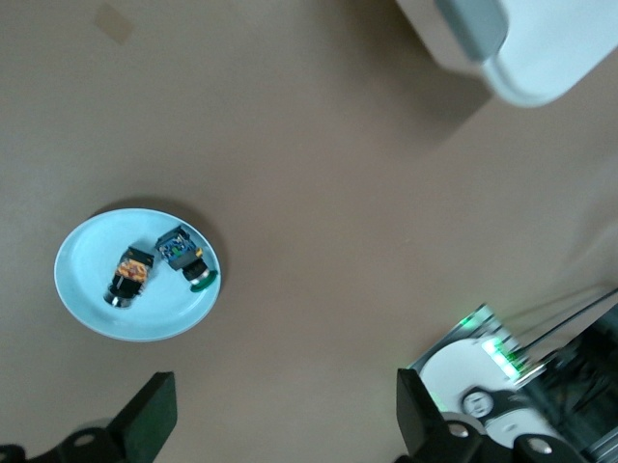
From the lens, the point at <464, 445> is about 3.8 in away.
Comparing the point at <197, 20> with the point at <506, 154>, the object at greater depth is the point at <506, 154>.
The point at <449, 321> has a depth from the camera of 25.0 in.
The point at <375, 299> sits 22.6 in from the camera.
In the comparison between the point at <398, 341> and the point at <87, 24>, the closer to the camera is the point at <87, 24>.
